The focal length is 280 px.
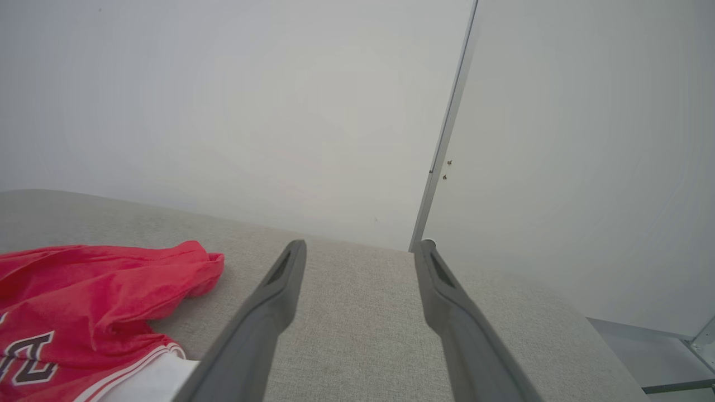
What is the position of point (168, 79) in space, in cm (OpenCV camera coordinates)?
(-39.9, -26.0, 57.1)

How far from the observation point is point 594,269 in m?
0.718

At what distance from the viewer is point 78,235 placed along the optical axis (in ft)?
1.253

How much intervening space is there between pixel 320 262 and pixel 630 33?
753mm

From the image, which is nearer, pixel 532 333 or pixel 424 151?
pixel 532 333

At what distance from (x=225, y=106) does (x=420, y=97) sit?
41.6 centimetres

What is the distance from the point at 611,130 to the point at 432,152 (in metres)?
0.403

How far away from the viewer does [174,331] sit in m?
0.262

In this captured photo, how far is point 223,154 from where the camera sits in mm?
628

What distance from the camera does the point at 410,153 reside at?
612mm

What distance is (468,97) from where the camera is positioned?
0.585 m

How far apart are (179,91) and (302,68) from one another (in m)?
0.274

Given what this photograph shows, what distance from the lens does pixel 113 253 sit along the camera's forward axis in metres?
0.290

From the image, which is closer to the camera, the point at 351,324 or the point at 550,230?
the point at 351,324

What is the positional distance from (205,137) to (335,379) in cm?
57.7

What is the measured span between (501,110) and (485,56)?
0.118m

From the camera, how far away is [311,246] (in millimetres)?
445

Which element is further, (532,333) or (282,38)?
(282,38)

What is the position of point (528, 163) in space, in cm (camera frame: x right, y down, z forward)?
(40.1, -8.5, 63.0)

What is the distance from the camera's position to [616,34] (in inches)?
20.37

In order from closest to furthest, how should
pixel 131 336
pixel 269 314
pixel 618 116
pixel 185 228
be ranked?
1. pixel 269 314
2. pixel 131 336
3. pixel 185 228
4. pixel 618 116

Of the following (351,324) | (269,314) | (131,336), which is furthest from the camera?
(351,324)

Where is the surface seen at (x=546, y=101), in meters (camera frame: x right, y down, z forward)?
(0.410, -0.212, 0.576)
